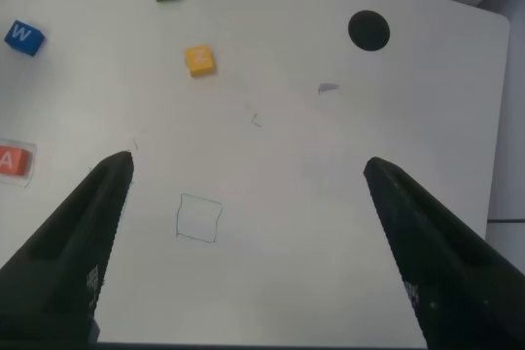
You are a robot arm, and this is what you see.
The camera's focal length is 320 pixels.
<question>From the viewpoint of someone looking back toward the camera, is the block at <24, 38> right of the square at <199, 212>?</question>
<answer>yes</answer>
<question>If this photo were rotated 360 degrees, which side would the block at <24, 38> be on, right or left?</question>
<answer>left</answer>
